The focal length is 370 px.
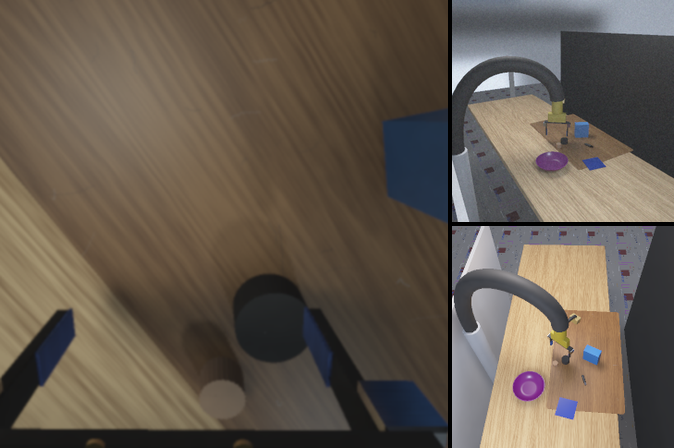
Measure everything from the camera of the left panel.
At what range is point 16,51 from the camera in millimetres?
160

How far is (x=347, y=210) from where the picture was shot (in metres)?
0.184

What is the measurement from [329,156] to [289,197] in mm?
26

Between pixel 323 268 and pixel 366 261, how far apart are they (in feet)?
0.071

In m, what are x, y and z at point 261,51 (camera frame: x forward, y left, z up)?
(0.163, -0.016, 0.076)

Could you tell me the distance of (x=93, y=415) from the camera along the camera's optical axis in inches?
8.48

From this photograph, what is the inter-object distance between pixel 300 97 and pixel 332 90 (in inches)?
0.56

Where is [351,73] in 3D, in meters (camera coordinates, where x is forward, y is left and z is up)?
(0.167, -0.056, 0.067)

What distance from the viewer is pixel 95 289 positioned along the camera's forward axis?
193 millimetres

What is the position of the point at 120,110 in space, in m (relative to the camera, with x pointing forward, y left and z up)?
(0.168, 0.048, 0.053)

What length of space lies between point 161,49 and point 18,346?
17.6 cm

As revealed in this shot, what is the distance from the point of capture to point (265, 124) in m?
0.172

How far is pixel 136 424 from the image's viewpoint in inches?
8.57

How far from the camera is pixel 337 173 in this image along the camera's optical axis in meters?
0.179

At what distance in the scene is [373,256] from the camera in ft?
0.626

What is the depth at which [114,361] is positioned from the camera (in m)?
0.206
